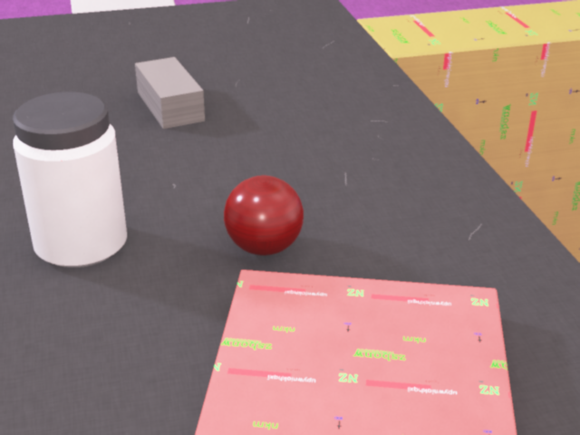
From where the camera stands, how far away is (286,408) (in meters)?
0.456

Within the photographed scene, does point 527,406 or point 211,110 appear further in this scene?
point 211,110

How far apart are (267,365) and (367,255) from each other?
0.158 m

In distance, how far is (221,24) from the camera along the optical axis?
1007mm

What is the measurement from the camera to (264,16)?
1031mm

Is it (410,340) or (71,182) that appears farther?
(71,182)

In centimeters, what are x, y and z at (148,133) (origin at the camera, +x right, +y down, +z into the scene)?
(-12.9, -7.6, 77.2)

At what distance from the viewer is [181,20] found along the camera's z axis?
1019mm

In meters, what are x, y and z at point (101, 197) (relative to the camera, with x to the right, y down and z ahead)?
(-0.127, -0.014, 0.574)

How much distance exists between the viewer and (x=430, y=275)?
593 millimetres

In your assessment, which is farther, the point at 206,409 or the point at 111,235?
the point at 111,235

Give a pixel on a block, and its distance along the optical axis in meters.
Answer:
(169, 92), 0.772 meters

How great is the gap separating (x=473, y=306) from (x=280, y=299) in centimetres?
12.0

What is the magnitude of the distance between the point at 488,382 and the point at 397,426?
6.3 centimetres

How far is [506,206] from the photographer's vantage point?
0.670 metres

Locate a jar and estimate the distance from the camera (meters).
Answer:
(70, 178), 0.554 meters

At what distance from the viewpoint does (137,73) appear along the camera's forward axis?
0.830 m

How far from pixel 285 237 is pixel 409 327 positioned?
11.8cm

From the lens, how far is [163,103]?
767 mm
